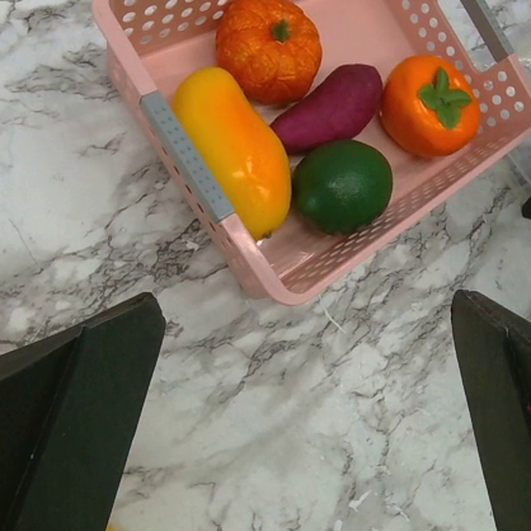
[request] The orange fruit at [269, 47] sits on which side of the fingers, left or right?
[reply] Left
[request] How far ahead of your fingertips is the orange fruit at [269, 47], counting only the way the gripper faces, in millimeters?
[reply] 242 mm
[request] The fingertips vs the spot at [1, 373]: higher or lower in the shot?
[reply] Higher
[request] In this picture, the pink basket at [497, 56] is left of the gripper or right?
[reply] Right
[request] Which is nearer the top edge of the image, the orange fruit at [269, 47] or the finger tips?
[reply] The orange fruit at [269, 47]
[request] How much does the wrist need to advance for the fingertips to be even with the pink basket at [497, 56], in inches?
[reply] 12.0 in
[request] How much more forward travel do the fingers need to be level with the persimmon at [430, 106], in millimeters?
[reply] 254 mm
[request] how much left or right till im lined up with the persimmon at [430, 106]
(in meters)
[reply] Right: 0.089 m
